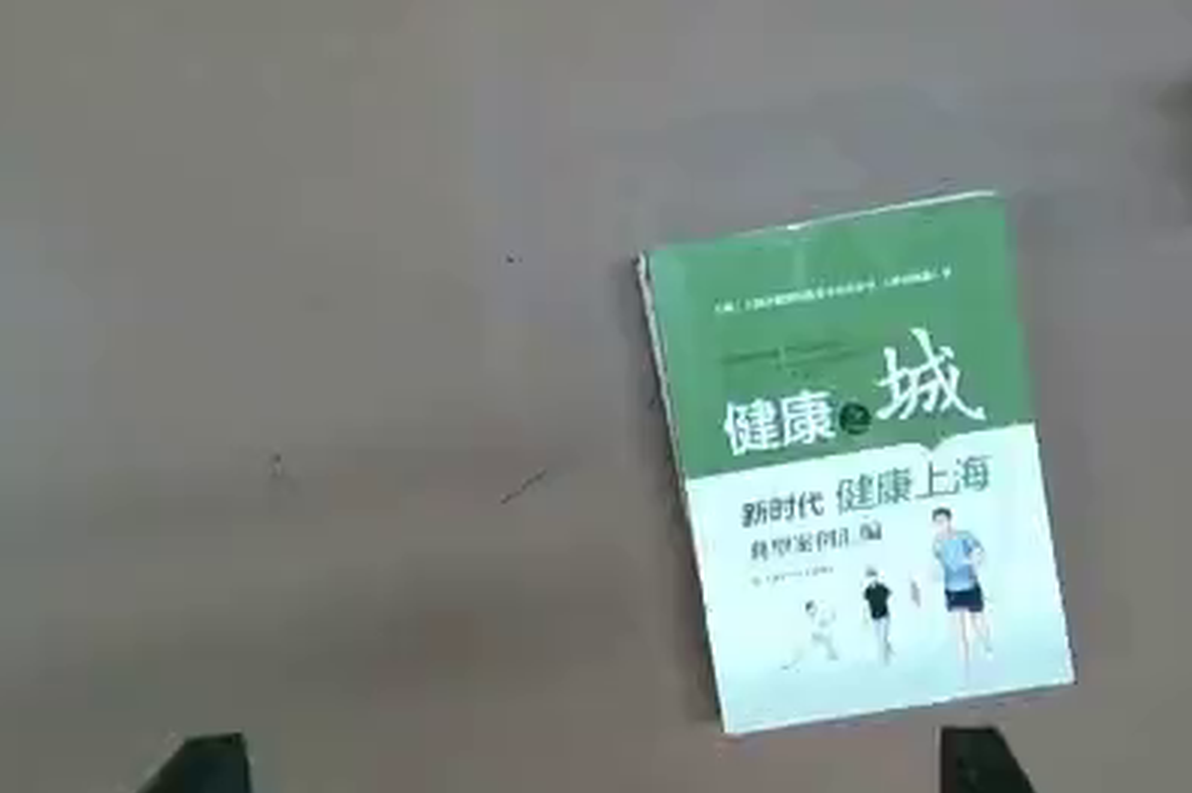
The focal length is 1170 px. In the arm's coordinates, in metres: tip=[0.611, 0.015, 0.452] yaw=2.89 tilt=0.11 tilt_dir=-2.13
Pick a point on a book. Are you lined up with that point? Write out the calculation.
Book: at (837, 354)
Where the gripper would land: (628, 427)
Gap right in the image: about 0.101 m
Gap up in the image: about 0.038 m
Image right, in the arm's axes = (cos(yaw), sin(yaw)) = (cos(2.89), sin(2.89)) = (-0.969, 0.249)
Image up, in the arm's axes = (-sin(yaw), cos(yaw)) = (-0.249, -0.969)
Move = gap right * image right + gap up * image up = 0.101 * (-0.969, 0.249) + 0.038 * (-0.249, -0.969) = (-0.107, -0.012) m
Target = tip + move = (0.611, 0.015) + (-0.107, -0.012) = (0.504, 0.003) m
Distance to move = sqrt((-0.107)^2 + (-0.012)^2) = 0.108 m
Lined up (within 0.02 m)? 0.108 >= 0.02, so no
